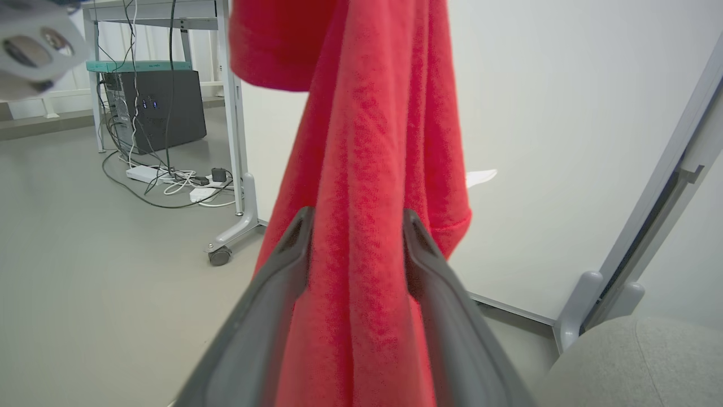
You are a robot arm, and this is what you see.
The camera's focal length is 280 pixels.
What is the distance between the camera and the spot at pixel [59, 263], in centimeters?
~80.1 centimeters.

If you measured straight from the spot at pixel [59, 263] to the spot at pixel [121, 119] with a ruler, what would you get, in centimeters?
~114.4 centimeters.

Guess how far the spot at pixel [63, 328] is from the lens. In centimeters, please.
~61.7 centimeters.

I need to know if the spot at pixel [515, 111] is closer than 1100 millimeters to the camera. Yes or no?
Yes.

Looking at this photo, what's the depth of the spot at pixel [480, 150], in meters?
~0.586 meters.

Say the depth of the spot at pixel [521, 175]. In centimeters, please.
~57.2 centimeters.

